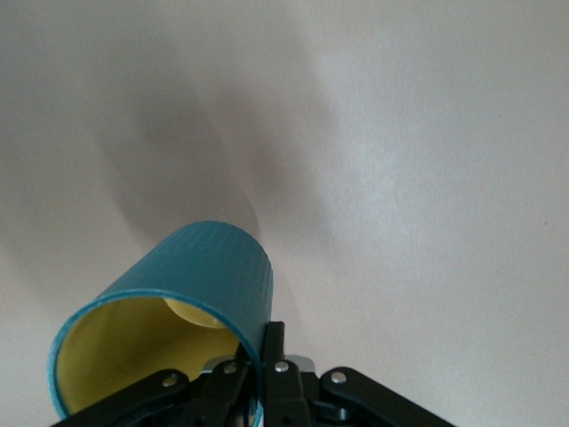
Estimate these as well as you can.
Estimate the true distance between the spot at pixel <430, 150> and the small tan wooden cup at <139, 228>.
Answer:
I don't see a small tan wooden cup.
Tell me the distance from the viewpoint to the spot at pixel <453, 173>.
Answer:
about 23.3 cm
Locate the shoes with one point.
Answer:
I'd need a view that shows the shoes, and this one doesn't.
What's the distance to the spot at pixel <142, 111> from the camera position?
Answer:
about 23.2 cm
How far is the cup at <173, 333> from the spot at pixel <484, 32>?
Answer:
about 26.1 cm
